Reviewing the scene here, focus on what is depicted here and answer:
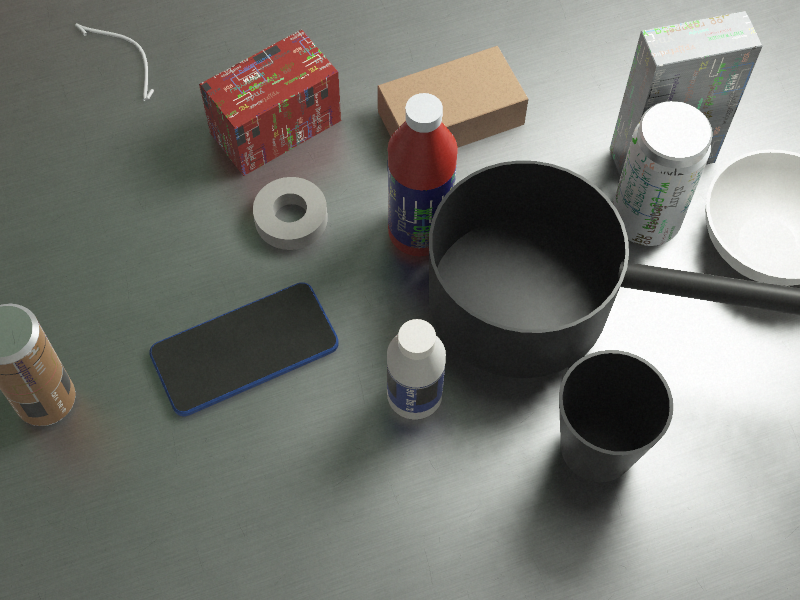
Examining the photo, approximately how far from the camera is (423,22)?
128.4cm

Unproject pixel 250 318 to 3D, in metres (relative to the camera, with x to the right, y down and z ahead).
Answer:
(-0.134, 0.017, 1.111)

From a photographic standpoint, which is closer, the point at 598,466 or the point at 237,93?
the point at 598,466

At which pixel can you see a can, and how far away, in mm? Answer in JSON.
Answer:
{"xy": [32, 369], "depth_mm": 980}

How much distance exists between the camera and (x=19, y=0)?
129.5 centimetres

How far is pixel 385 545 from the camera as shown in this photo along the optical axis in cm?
102.2

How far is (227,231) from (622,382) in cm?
39.6

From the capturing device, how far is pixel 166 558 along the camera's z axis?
3.334 feet

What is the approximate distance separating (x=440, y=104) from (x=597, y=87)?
0.985 ft

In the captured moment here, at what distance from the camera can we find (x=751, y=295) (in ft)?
3.304

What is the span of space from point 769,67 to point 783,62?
0.054ft

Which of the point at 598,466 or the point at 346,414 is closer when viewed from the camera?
the point at 598,466

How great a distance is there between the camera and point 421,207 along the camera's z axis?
1.077 metres

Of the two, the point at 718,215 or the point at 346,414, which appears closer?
the point at 346,414

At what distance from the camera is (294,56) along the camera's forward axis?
1.163 m

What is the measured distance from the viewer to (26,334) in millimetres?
962

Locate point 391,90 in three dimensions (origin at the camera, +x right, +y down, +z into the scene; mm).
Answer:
(-8, -202, 1189)

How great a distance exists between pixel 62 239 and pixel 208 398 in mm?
223
